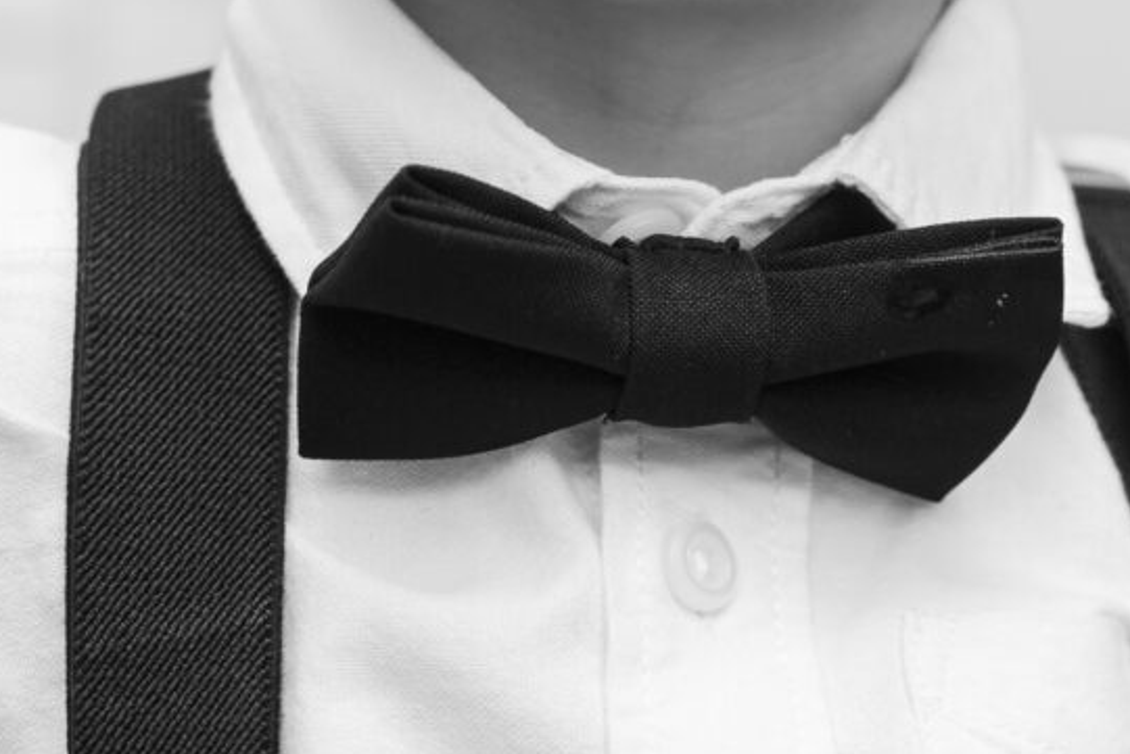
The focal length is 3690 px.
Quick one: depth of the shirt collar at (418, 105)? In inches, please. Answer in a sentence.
Looking through the camera, the shirt collar at (418, 105) is about 18.1 inches away.
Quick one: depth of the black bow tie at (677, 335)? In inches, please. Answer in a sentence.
Looking through the camera, the black bow tie at (677, 335) is about 17.3 inches away.
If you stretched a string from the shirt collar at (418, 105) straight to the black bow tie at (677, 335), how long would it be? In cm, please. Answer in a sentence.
distance from the shirt collar at (418, 105) to the black bow tie at (677, 335) is roughly 4.9 centimeters
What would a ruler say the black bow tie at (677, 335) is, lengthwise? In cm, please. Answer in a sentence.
The real-world length of the black bow tie at (677, 335) comes to approximately 9.0 centimeters.
